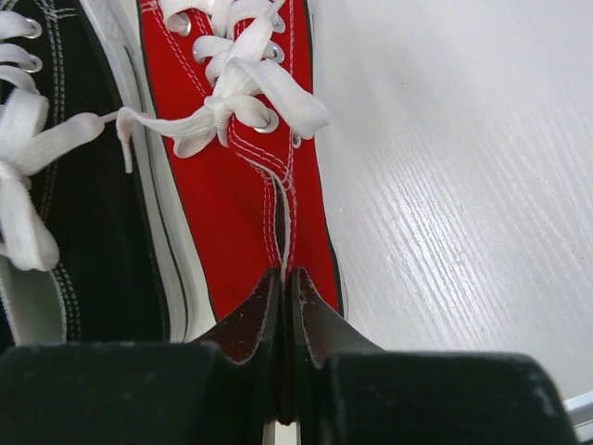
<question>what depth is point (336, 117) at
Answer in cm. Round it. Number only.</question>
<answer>19</answer>
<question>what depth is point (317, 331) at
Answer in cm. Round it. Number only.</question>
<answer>8</answer>
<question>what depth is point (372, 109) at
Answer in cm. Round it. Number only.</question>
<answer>19</answer>
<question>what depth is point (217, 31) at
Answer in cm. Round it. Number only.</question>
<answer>16</answer>
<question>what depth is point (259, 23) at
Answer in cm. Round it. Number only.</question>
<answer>14</answer>
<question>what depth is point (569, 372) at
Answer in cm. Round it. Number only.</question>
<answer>18</answer>
